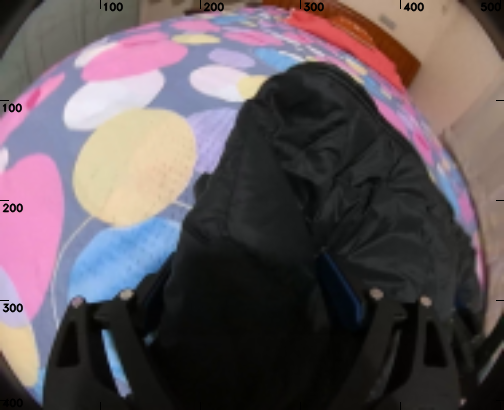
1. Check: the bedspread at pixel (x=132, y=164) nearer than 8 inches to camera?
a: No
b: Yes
b
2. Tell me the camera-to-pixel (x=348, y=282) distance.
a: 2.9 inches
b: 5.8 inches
a
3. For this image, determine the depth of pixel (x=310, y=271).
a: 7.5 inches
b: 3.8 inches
b
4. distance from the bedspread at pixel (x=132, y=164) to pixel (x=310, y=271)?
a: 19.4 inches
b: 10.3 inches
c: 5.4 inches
c
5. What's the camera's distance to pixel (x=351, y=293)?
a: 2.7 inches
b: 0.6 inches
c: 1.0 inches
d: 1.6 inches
a
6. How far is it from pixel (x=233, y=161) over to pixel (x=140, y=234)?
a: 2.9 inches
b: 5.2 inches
a
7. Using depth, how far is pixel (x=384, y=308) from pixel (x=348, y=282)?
0.9 inches.
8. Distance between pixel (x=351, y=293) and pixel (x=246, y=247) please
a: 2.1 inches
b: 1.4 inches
a
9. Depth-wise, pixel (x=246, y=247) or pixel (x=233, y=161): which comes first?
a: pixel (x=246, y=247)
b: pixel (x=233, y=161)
a
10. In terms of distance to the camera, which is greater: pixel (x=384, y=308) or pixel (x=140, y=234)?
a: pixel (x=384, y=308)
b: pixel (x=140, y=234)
b
